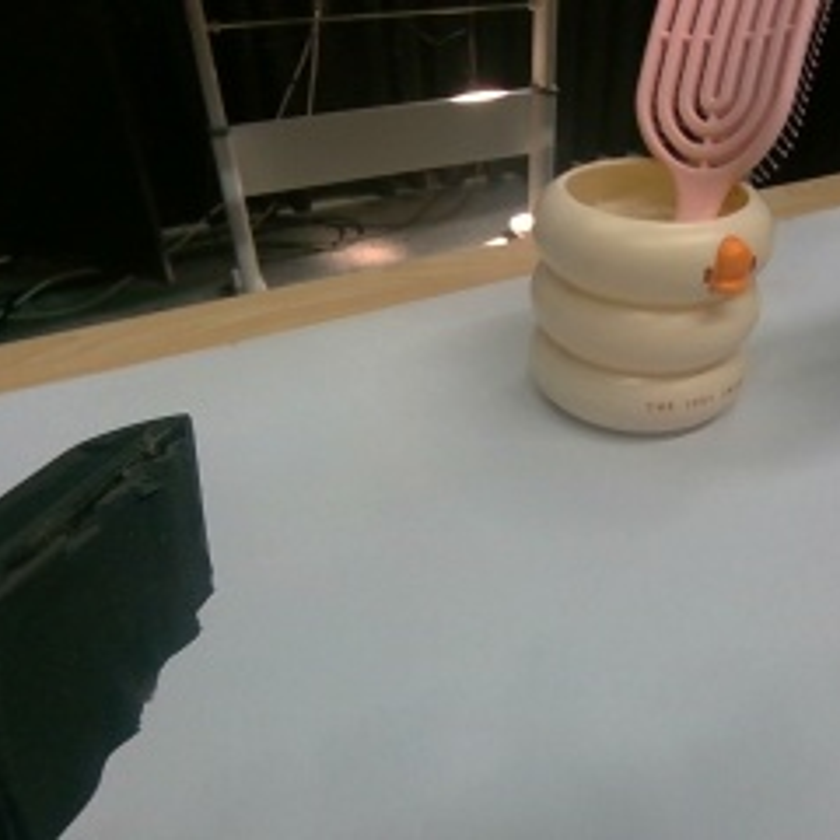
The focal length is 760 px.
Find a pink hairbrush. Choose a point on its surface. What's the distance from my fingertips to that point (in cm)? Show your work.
Where the fingertips would meet: pixel (572, 470), depth ≈ 11.4 cm
Pink hairbrush: pixel (733, 47), depth ≈ 30.0 cm
Ahead = object depth − fingertip depth = 30.0 − 11.4 = 18.6 cm
Right of the fingertips ≈ 8.0 cm
Down from the fingertips ≈ -15.5 cm
Distance = √(ahead² + right² + down²) = √(18.6² + 8.0² + (-15.5)²) = 25.5 cm
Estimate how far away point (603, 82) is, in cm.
229.4
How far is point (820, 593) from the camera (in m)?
0.268
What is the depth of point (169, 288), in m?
1.795
